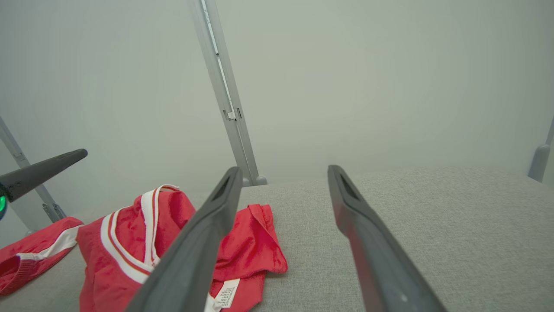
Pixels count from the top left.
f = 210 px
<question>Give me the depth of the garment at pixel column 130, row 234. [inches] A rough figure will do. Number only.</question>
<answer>10</answer>
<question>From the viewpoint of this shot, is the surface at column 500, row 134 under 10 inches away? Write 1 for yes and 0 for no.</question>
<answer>0</answer>
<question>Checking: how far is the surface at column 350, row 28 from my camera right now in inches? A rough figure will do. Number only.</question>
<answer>23</answer>
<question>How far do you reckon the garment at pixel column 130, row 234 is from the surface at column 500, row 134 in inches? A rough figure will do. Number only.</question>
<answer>38</answer>
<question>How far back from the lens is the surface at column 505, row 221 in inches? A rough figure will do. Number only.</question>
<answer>10</answer>
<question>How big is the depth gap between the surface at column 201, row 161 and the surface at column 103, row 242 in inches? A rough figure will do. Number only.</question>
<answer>23</answer>
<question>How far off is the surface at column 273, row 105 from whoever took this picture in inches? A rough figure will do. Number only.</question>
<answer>27</answer>
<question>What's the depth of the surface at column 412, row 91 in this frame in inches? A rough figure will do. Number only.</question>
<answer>25</answer>
